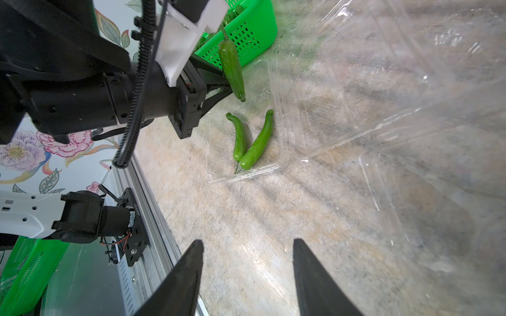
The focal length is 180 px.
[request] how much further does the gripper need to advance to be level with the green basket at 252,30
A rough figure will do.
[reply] 12 in
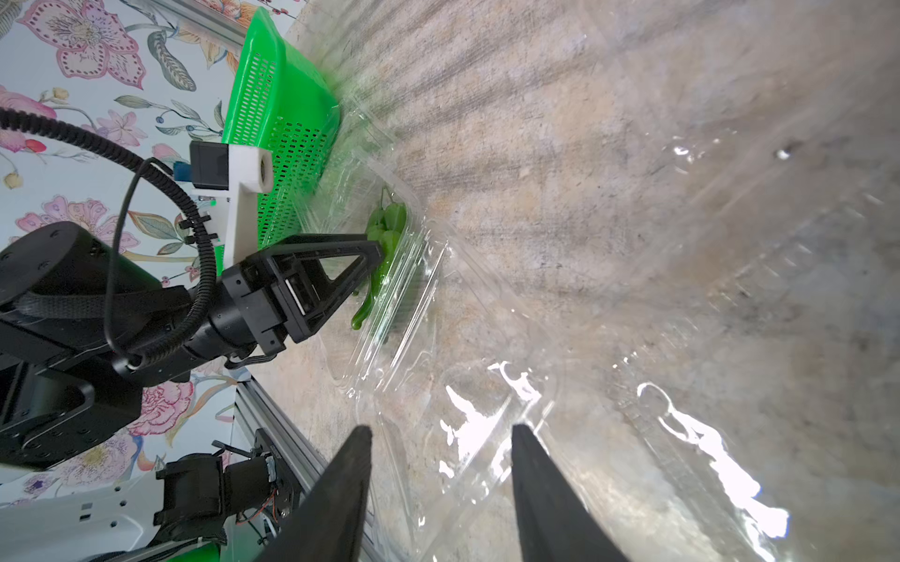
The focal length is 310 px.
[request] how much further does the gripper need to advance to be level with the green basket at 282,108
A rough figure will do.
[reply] 14 in
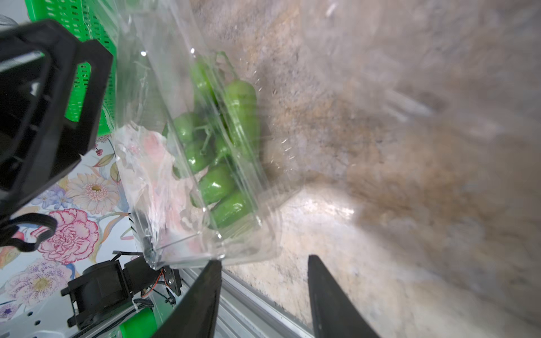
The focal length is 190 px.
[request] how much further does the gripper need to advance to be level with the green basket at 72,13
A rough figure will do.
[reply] 10 in
